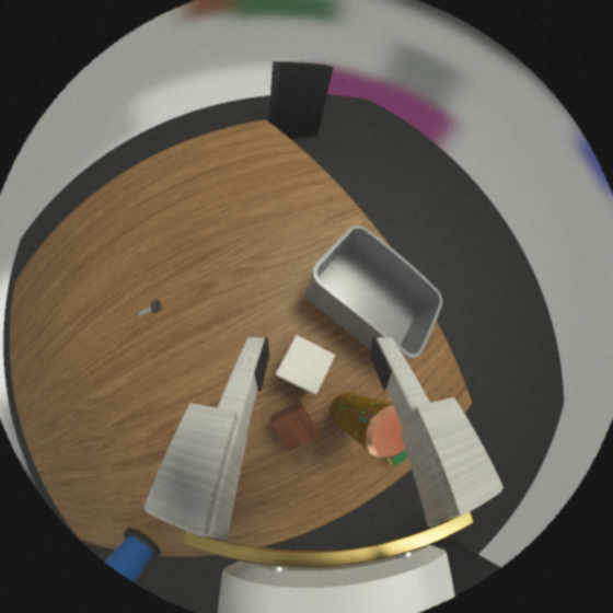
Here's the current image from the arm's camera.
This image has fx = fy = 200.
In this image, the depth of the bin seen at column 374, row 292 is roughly 12.9 in.
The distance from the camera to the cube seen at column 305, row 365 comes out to 9.0 in.
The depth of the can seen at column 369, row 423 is 5.8 in.
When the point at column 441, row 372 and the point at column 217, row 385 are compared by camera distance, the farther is the point at column 441, row 372.
